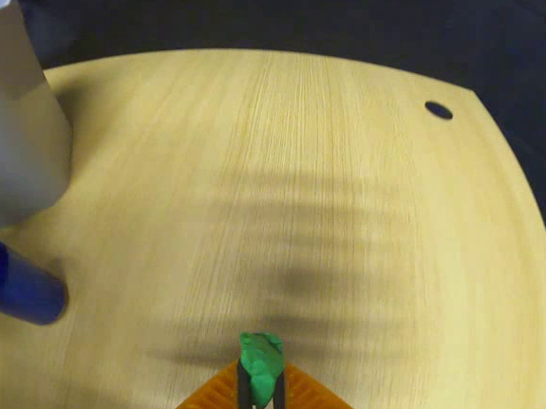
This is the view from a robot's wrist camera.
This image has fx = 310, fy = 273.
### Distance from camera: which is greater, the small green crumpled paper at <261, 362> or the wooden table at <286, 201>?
wooden table

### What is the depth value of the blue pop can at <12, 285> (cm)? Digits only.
17.2

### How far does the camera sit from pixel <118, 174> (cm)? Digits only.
36.0

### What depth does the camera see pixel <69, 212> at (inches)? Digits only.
12.6

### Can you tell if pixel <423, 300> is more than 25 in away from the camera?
No

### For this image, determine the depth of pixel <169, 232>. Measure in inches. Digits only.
12.4

